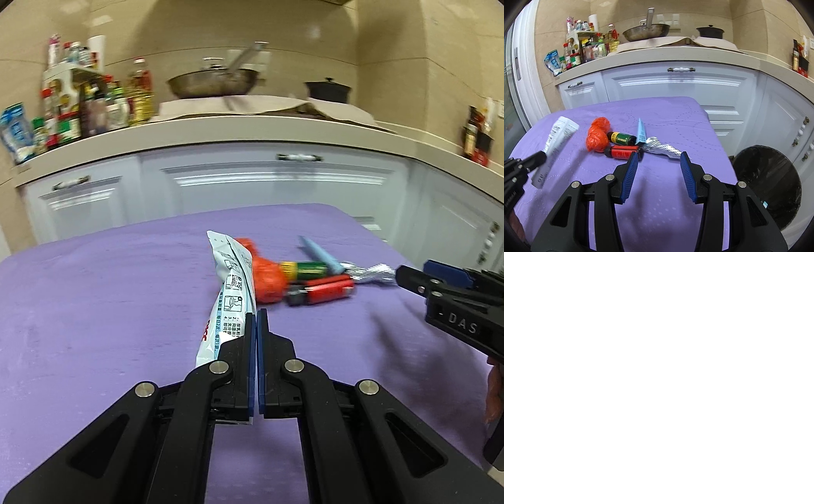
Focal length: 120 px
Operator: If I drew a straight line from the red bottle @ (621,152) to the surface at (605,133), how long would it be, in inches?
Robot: 2.2 inches
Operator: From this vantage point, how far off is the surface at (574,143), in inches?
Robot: 9.2 inches
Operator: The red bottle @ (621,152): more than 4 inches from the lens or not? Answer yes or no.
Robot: Yes
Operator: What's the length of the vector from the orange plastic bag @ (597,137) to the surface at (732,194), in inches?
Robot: 8.3 inches
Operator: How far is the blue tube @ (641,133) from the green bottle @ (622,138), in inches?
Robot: 1.4 inches
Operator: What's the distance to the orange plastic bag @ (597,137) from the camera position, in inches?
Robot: 7.6 inches
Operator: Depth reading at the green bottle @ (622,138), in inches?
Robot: 8.0 inches
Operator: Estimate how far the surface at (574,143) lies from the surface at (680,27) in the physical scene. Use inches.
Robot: 41.4 inches
